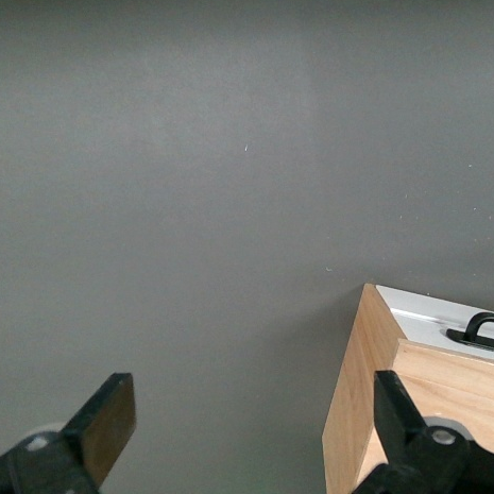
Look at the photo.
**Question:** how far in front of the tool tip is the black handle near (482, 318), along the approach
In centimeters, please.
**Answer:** 26.7 cm

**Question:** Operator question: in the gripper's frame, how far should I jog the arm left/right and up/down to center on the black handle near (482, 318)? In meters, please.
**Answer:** right by 0.223 m, then down by 0.040 m

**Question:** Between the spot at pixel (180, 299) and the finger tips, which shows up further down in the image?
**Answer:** the finger tips

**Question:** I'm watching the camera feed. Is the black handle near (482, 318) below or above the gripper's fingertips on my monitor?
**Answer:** above

